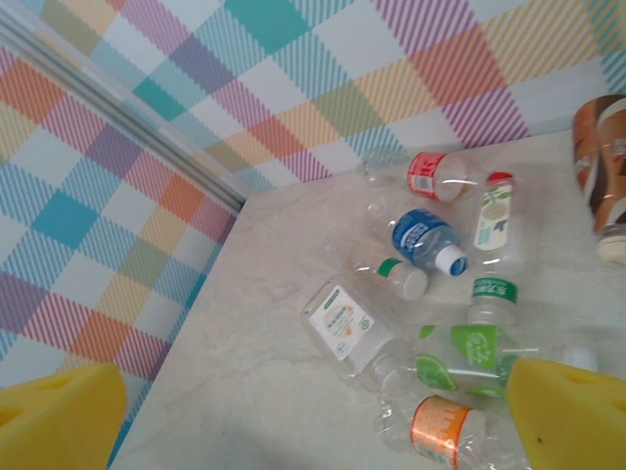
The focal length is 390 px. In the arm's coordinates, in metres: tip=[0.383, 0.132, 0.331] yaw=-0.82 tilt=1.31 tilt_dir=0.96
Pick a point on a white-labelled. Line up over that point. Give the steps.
White-labelled: pixel (342, 321)
Where the gripper would land: below the image
Error right in the image ~ -0.162 m
Error up in the image ~ 0.210 m
Image right, in the arm's axes = (cos(yaw), sin(yaw)) = (cos(-0.82), sin(-0.82)) = (0.682, -0.731)
Image up, in the arm's axes = (-sin(yaw), cos(yaw)) = (0.731, 0.682)
Move = error right * image right + error up * image up = -0.162 * (0.682, -0.731) + 0.210 * (0.731, 0.682) = (0.043, 0.262) m
Goal = tip + move = (0.383, 0.132) + (0.043, 0.262) = (0.426, 0.394) m
Length of the move = sqrt(0.043**2 + 0.262**2) = 0.266 m
Lined up already (within 0.02 m)? 0.266 >= 0.02, so no
